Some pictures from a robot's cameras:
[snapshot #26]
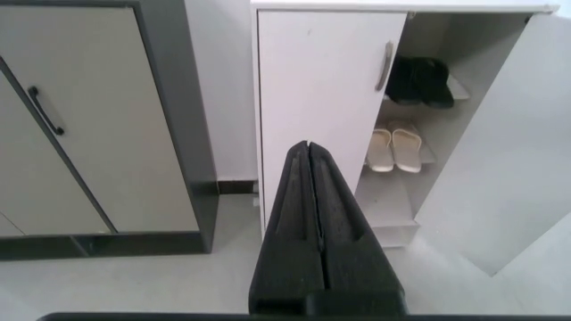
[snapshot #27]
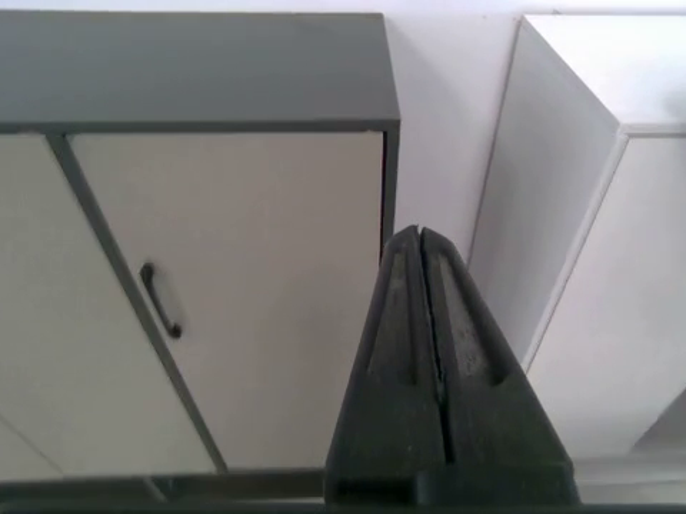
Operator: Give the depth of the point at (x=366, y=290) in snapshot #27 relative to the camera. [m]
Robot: 0.412
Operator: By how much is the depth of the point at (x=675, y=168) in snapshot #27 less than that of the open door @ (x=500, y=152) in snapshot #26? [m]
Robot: 0.247
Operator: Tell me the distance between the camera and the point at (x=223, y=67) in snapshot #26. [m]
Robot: 0.727
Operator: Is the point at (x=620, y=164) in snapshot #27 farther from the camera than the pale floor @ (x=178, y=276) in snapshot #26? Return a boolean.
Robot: false
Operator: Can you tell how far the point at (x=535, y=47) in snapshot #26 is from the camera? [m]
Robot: 0.456
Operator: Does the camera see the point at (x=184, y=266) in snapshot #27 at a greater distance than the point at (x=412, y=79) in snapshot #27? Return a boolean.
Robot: false
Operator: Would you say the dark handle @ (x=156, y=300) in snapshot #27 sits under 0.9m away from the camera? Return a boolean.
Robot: true
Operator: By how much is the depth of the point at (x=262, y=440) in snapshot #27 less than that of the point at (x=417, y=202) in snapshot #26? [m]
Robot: 0.170
